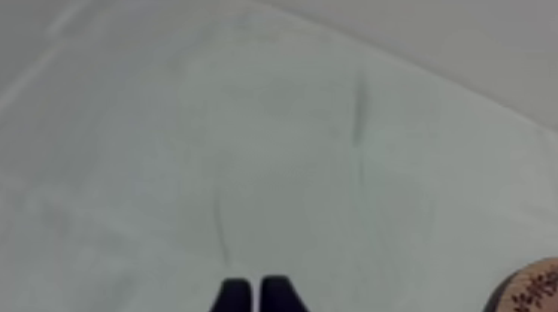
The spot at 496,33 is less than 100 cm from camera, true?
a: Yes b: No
a: Yes
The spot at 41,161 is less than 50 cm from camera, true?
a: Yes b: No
a: Yes
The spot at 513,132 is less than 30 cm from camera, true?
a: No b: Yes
a: No
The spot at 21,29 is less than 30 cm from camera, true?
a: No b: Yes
a: No
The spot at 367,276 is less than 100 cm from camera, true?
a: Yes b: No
a: Yes
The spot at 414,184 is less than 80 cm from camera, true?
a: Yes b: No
a: Yes
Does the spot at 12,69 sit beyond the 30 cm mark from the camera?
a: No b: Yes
b: Yes
